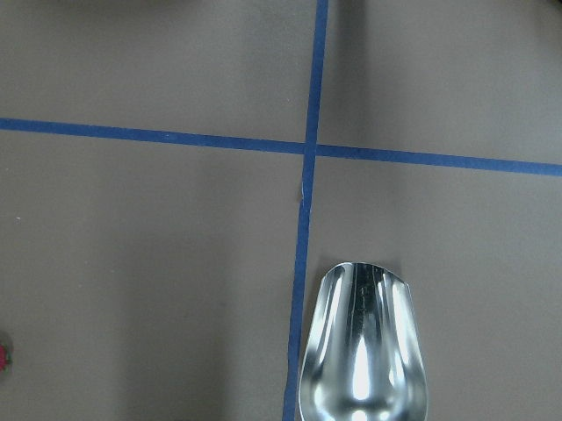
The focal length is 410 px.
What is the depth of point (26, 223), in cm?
34.1
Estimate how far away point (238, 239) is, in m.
0.344
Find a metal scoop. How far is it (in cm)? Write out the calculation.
Location: (363, 373)
Endpoints: (308, 341), (417, 341)
Size in the image = 417 - 308 = 109 px
Actual size ≈ 8.8 cm
Distance = focal length * actual size / size in the image = 410 * 8.8 / 109 = 33.1 cm
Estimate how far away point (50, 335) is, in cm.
33.8
